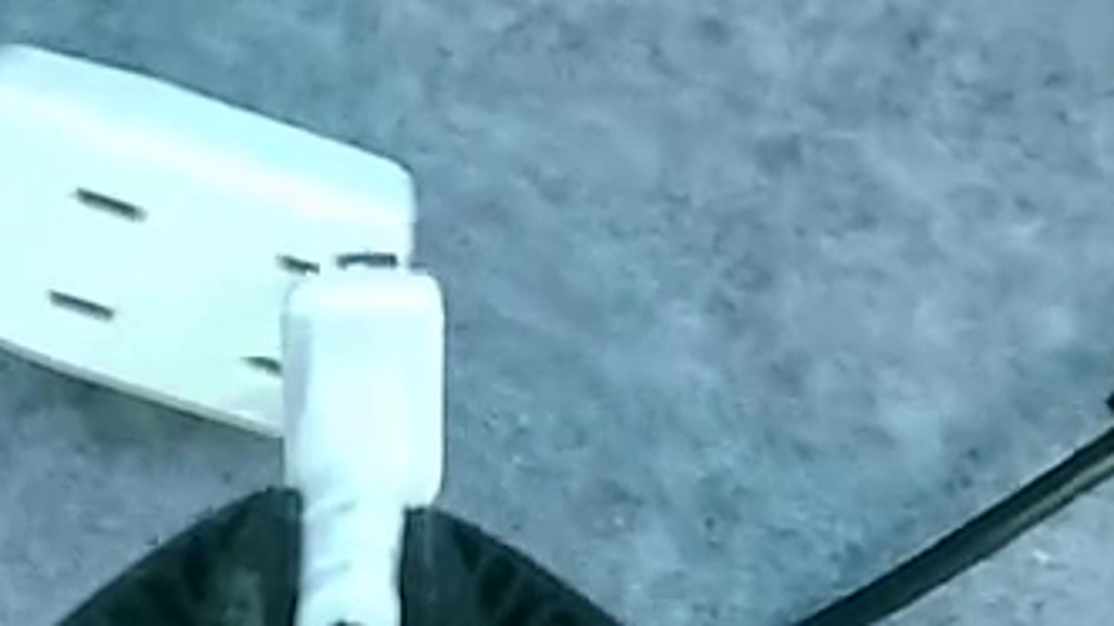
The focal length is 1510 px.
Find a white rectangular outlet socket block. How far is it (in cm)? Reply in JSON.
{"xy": [143, 244], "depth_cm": 15.6}
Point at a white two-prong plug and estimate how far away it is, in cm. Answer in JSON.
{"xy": [365, 358], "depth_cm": 13.6}
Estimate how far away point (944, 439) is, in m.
0.18
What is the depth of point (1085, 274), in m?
0.18
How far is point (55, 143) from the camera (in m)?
0.15
